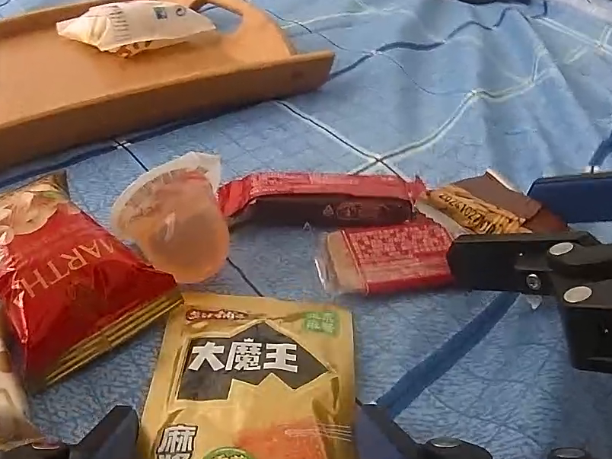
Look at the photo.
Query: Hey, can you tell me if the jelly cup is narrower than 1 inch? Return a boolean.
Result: false
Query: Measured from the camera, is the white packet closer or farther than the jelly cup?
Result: farther
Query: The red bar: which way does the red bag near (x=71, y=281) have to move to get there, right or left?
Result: right
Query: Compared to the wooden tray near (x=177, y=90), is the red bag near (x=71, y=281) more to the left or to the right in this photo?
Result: left
